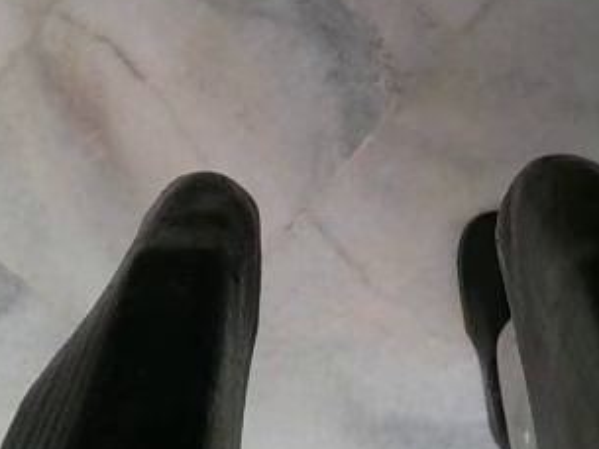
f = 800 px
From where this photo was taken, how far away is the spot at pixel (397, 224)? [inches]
25.1

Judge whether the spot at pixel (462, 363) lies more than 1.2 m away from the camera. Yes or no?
No

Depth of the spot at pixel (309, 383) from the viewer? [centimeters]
65.6

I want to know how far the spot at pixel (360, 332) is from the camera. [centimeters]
64.8

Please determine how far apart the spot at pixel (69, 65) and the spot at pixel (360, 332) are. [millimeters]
325

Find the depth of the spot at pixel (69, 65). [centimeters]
66.9

